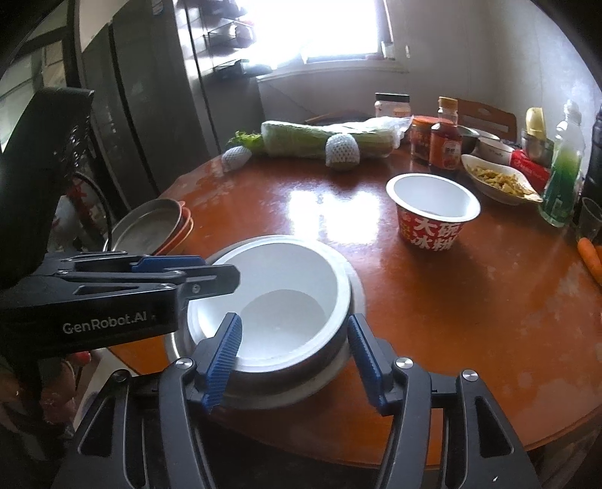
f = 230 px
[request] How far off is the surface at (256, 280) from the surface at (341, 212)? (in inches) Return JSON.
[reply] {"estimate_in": 6.5}
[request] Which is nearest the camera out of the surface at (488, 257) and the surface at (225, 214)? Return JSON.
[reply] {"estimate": "surface at (488, 257)"}
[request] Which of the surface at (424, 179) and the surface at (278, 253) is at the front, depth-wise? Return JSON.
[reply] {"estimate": "surface at (278, 253)"}
